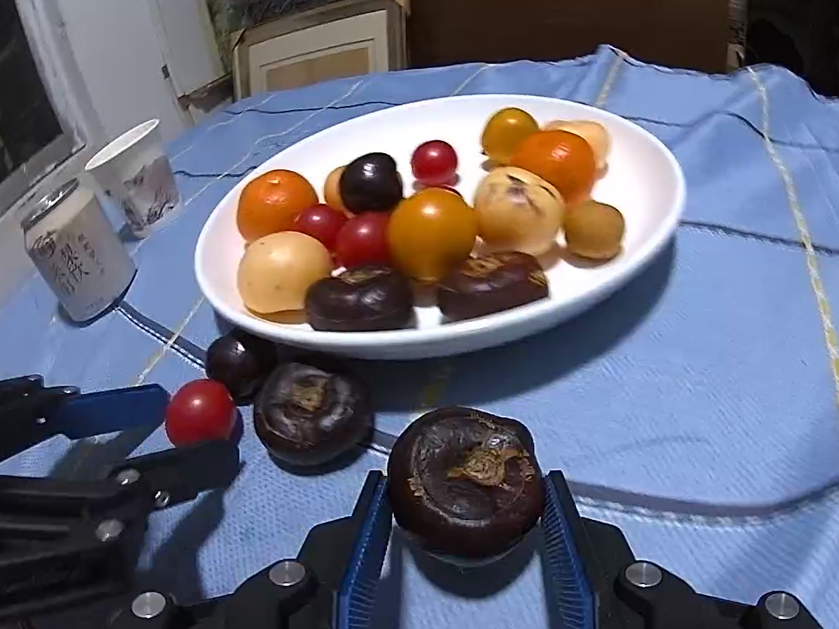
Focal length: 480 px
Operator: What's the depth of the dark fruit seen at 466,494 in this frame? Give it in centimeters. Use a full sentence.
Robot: Relative to the camera, the dark fruit seen at 466,494 sits at a depth of 11.0cm.
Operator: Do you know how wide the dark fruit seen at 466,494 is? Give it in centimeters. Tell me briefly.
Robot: The dark fruit seen at 466,494 is approximately 3.7cm in width.
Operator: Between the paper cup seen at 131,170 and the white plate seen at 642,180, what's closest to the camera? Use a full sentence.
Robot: Looking at the paper cup seen at 131,170 and the white plate seen at 642,180, the camera sits closer to the white plate.
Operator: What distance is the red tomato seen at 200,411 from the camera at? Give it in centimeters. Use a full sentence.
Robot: The red tomato seen at 200,411 is at a depth of 15.7cm.
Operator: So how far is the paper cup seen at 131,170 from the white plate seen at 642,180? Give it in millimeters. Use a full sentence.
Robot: A straight line from the paper cup seen at 131,170 to the white plate seen at 642,180 would be 360mm long.
